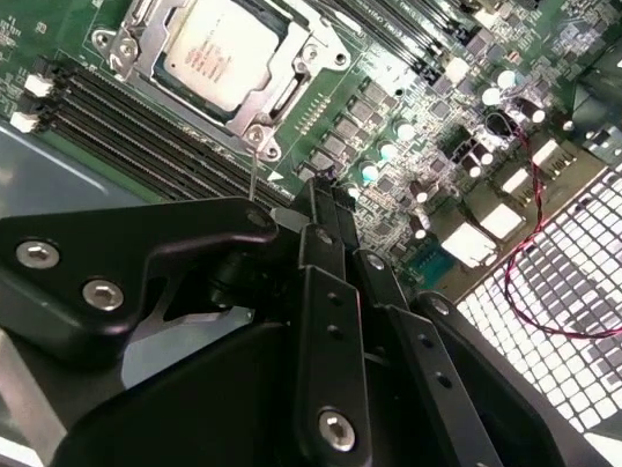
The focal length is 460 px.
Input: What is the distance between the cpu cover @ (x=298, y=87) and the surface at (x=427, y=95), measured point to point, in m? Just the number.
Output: 0.061
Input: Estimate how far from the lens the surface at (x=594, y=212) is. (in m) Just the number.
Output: 0.196
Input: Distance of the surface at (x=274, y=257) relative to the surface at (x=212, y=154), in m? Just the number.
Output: 0.133
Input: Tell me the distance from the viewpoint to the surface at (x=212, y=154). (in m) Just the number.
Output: 0.230
